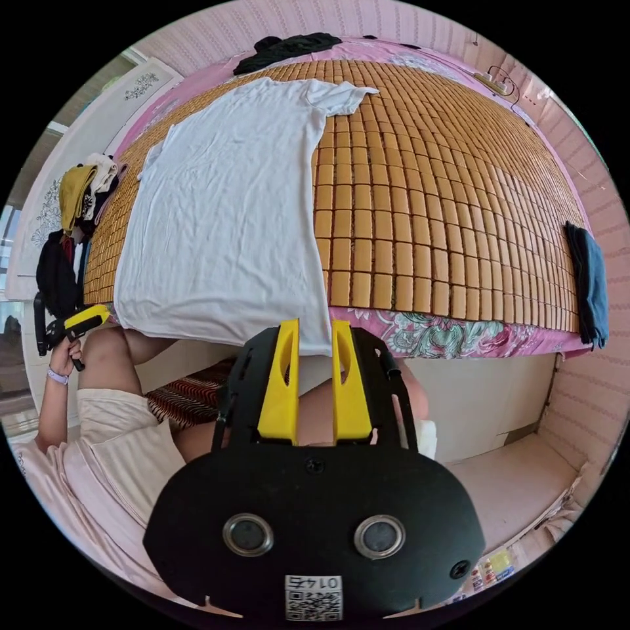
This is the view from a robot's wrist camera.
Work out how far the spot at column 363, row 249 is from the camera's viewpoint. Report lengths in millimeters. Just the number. 181
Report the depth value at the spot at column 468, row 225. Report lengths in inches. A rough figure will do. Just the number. 6
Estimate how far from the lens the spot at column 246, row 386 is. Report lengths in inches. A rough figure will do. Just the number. 3
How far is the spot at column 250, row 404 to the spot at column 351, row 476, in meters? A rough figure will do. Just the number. 0.05
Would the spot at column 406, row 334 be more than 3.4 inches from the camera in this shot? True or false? true
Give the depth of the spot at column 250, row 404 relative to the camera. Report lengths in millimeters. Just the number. 66
